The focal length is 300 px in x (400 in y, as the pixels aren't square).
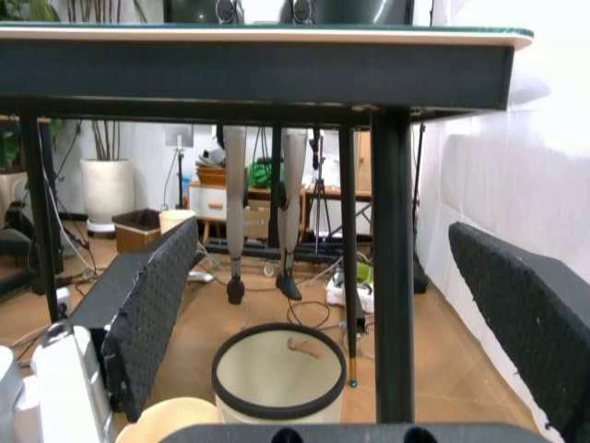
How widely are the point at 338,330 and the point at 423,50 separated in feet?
4.44

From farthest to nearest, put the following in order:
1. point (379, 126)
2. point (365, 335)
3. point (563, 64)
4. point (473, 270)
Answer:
point (365, 335), point (563, 64), point (379, 126), point (473, 270)

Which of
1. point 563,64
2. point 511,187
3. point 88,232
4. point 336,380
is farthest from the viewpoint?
point 88,232

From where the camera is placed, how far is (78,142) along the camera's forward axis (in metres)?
2.83

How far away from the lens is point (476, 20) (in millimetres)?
1354

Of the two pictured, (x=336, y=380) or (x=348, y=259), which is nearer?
(x=336, y=380)

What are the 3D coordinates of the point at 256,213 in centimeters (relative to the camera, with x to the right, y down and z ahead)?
(-27.8, -4.4, 227.0)

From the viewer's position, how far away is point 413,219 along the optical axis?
85.83 inches

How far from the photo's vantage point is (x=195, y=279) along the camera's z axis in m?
1.90

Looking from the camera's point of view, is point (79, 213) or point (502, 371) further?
point (79, 213)

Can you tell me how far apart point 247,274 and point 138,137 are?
159.5 cm

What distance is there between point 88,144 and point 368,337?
2.87 metres

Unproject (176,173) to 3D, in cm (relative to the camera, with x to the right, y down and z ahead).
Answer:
(-109.4, -33.1, 278.8)

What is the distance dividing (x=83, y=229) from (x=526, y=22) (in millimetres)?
3221

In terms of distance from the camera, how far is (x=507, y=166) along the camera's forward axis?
1123 millimetres

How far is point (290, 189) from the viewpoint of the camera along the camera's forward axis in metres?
1.26

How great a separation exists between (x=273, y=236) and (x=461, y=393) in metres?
1.25

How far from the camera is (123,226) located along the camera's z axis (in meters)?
2.16

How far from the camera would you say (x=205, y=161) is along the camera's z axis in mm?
2444

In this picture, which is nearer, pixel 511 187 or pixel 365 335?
pixel 511 187

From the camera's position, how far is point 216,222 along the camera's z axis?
98.22 inches

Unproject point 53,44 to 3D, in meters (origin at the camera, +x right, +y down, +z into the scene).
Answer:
(-0.233, -0.128, 0.287)

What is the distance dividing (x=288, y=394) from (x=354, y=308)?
0.55 meters
